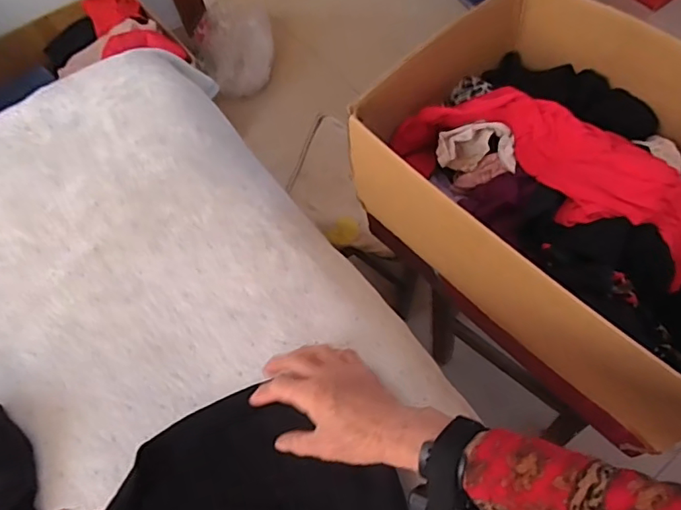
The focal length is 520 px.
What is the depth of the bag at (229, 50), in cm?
148.3
